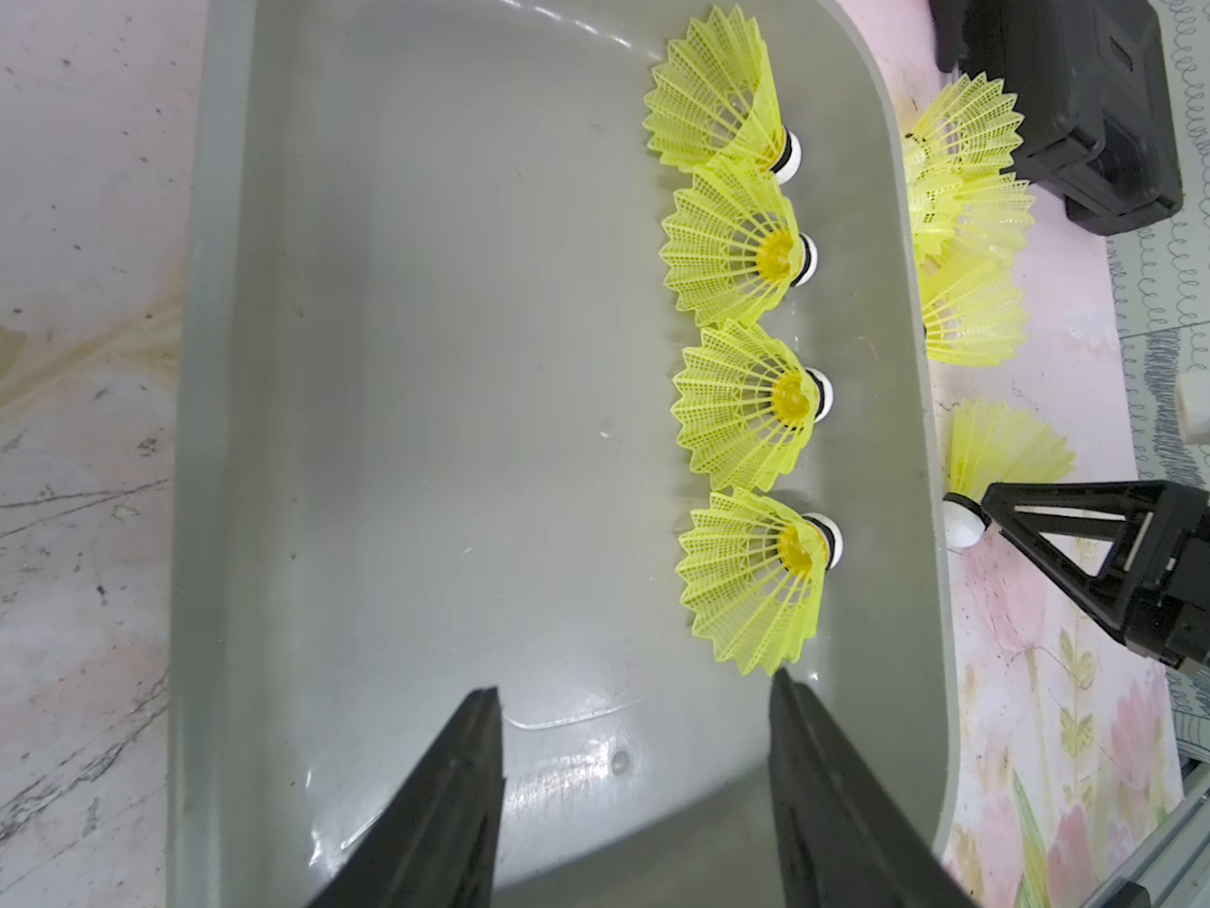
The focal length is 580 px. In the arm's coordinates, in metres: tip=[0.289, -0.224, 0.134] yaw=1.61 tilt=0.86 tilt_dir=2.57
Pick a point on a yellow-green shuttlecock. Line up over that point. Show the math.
Yellow-green shuttlecock: pixel (762, 552)
Going straight down, the gripper lands at: (446, 622)
Gap right in the picture ~ 0.138 m
Gap up in the picture ~ 0.017 m
Picture right, in the arm's axes = (cos(yaw), sin(yaw)) = (cos(1.61), sin(1.61)) = (-0.039, 0.999)
Picture up, in the arm's axes = (-sin(yaw), cos(yaw)) = (-0.999, -0.039)
Move = gap right * picture right + gap up * picture up = 0.138 * (-0.039, 0.999) + 0.017 * (-0.999, -0.039) = (-0.022, 0.137) m
New position = tip + move = (0.289, -0.224) + (-0.022, 0.137) = (0.267, -0.087) m
Distance to move = sqrt((-0.022)**2 + 0.137**2) = 0.139 m
Lined up before moving (within 0.02 m)? 0.139 >= 0.02, so no
